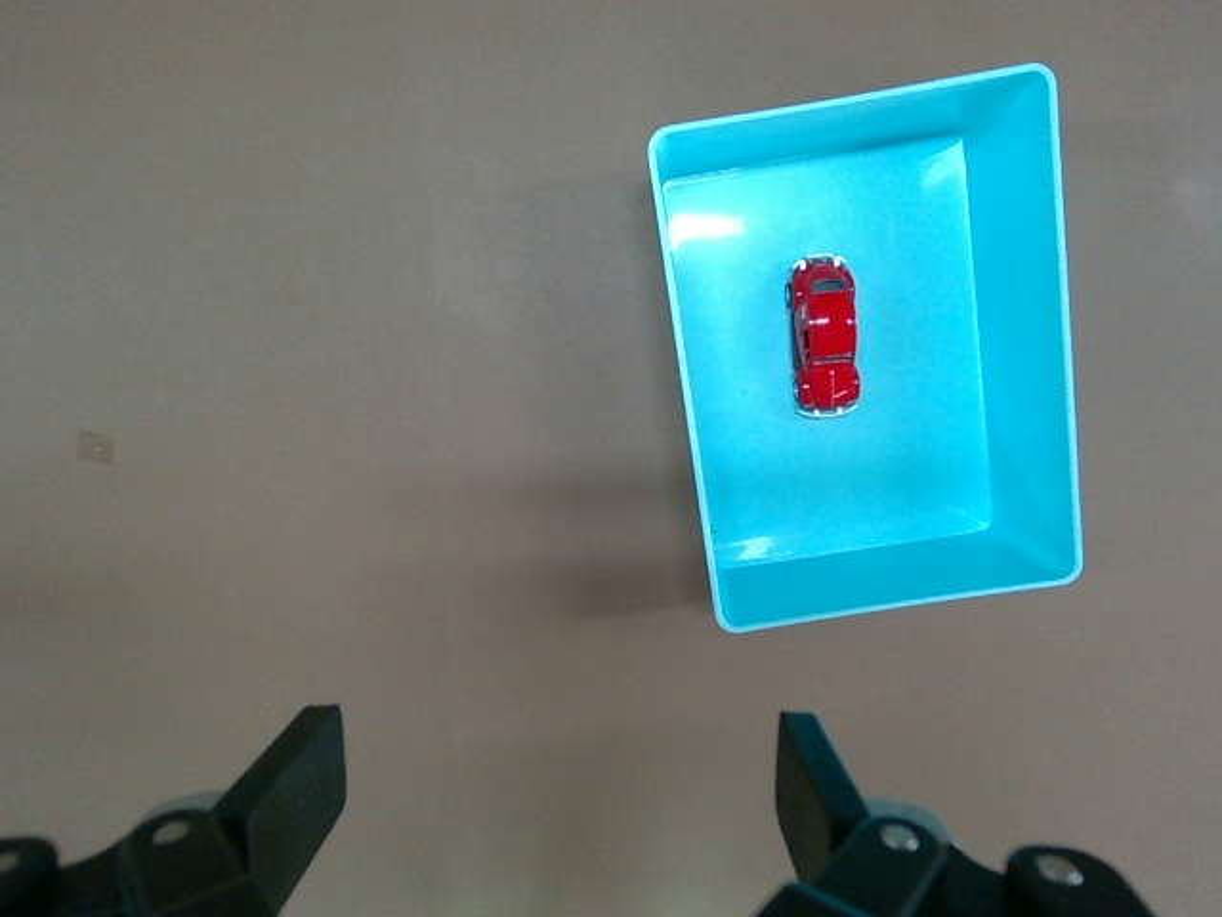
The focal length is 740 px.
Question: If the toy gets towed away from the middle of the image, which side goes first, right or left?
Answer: Right.

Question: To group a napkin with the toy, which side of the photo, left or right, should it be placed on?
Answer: Right.

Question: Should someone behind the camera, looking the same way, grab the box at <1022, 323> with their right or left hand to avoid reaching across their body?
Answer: Right.

